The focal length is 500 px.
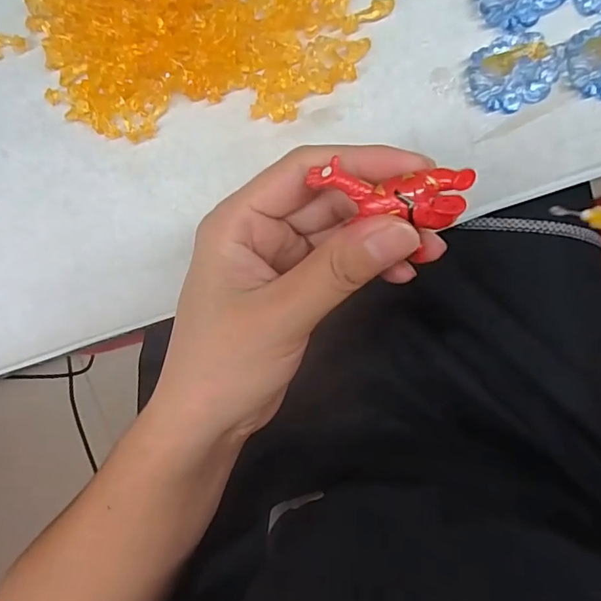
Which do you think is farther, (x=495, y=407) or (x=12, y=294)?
(x=495, y=407)

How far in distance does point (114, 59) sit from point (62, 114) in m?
0.037

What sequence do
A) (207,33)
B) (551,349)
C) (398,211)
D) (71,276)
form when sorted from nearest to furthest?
1. (398,211)
2. (207,33)
3. (71,276)
4. (551,349)

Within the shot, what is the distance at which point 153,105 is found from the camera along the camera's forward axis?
0.726 ft

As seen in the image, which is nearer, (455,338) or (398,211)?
(398,211)

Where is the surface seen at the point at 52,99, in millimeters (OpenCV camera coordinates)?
(-117, -95, 222)

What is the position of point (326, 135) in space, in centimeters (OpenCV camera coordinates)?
(1.1, -7.5, 22.3)

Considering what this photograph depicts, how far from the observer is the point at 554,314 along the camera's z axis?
0.332 meters

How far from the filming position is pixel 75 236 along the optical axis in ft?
0.762

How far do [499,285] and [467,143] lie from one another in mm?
145

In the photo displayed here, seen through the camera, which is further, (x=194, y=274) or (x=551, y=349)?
(x=551, y=349)

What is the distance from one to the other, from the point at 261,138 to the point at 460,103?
3.46 inches

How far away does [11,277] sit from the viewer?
0.783 ft

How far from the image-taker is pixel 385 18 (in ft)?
0.707

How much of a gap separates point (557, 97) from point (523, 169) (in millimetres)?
32

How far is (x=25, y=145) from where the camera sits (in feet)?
0.745

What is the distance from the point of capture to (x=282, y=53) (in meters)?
0.216

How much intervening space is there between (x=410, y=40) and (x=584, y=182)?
0.313 ft

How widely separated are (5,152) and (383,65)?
182mm

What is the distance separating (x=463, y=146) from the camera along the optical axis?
22.1cm

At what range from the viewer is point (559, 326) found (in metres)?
0.331

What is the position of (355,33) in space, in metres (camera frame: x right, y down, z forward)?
(0.024, -0.118, 0.216)

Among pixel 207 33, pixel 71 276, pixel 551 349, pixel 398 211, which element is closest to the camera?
pixel 398 211
